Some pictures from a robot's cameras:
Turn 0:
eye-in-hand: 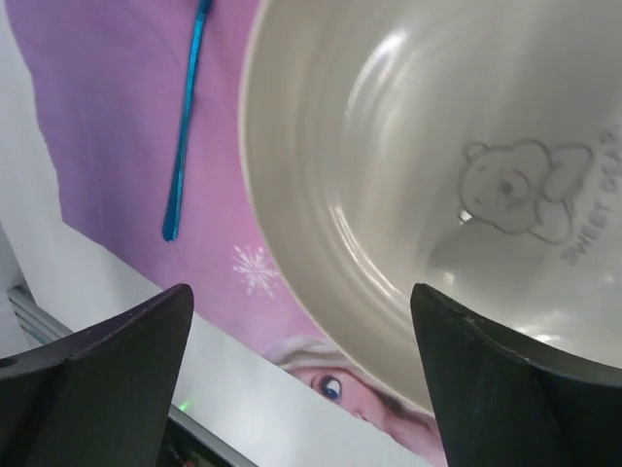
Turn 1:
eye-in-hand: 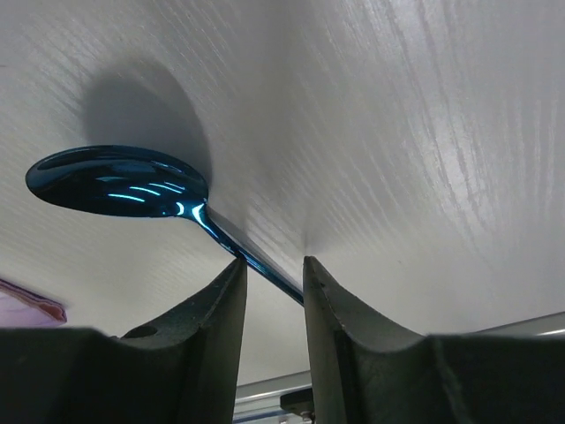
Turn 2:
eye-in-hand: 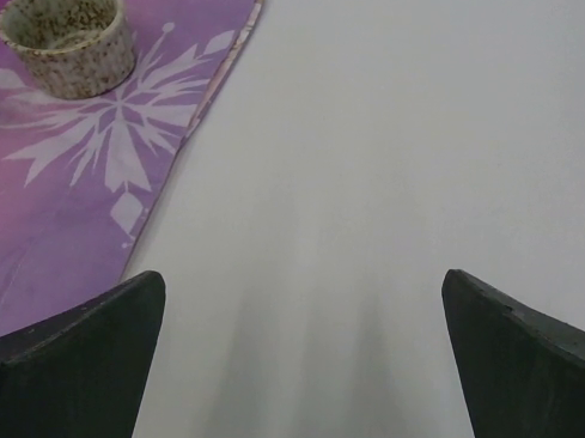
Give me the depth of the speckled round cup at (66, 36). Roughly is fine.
32 cm.

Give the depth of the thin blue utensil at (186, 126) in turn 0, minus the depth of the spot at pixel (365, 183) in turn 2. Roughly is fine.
-7 cm.

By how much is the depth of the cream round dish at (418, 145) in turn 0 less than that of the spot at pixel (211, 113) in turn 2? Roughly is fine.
16 cm.

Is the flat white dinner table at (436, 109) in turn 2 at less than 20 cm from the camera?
No.

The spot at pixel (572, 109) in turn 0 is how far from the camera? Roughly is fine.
10 cm.

